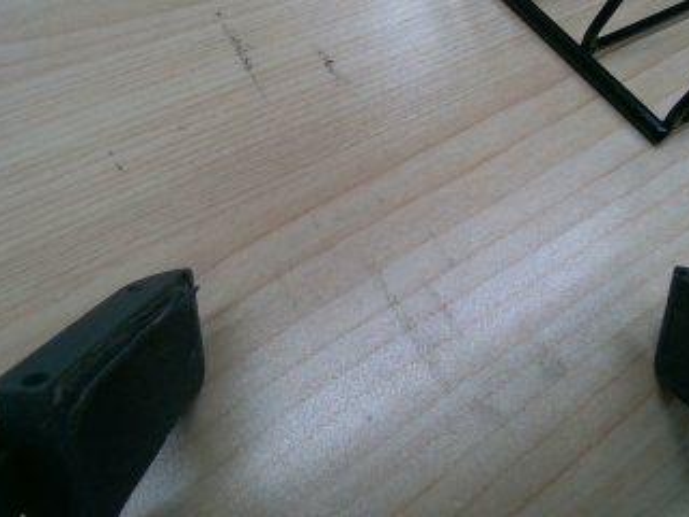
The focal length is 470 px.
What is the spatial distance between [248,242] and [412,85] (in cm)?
6.4

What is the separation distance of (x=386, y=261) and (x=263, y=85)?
6.5 centimetres

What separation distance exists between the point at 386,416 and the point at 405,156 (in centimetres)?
6.4

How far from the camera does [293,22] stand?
0.144 meters

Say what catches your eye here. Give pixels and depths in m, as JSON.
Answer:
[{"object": "rack", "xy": [627, 102], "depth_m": 0.119}]

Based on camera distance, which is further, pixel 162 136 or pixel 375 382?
pixel 162 136

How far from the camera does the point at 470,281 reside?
0.103 m

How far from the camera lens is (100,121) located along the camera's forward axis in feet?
0.429

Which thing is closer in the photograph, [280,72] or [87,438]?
[87,438]

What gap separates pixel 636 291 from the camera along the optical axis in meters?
0.099

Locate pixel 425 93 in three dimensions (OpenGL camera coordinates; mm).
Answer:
(23, 46, -128)

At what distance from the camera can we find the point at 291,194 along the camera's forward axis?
0.116 meters

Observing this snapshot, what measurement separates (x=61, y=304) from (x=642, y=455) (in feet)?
0.410

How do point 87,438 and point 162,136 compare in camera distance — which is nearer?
point 87,438

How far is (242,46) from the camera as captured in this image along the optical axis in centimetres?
14.0

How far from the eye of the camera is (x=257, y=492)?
0.288ft

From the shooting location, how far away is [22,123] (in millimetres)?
132

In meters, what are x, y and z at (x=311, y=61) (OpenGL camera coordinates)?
(-0.009, 0.057, -0.136)
